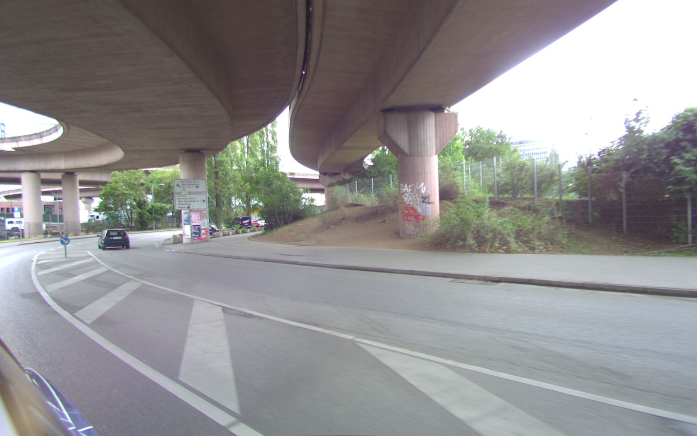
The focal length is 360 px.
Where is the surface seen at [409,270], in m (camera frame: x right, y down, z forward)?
(1.86, 1.46, 10.12)

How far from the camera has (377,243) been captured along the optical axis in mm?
17332

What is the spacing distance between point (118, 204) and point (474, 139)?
201ft

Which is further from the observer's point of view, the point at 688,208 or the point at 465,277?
the point at 688,208

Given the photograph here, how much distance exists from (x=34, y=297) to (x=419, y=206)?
1416 cm

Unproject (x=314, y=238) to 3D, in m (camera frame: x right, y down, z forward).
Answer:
(-1.71, 1.28, 21.93)

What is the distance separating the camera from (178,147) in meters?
27.5

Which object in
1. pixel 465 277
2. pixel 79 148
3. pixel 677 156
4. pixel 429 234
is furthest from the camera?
pixel 79 148

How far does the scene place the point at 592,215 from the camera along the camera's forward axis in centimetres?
1363

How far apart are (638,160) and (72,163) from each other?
53286 millimetres

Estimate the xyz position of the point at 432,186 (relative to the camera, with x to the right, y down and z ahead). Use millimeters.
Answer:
(4262, -1423, 17367)

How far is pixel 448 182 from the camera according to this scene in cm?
2153

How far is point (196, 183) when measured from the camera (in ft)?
90.5

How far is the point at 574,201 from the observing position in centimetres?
1586

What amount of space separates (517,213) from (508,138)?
55.2 metres

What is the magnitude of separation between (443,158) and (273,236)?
1341cm

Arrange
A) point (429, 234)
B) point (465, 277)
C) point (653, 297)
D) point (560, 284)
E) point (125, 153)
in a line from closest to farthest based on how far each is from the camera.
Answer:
1. point (653, 297)
2. point (560, 284)
3. point (465, 277)
4. point (429, 234)
5. point (125, 153)

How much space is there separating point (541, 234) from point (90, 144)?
139 ft

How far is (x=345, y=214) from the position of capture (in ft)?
82.9

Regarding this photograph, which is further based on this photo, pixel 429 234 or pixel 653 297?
pixel 429 234

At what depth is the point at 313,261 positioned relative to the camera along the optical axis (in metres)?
12.9

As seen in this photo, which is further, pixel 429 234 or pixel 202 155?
pixel 202 155

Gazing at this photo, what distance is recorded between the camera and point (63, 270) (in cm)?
1322
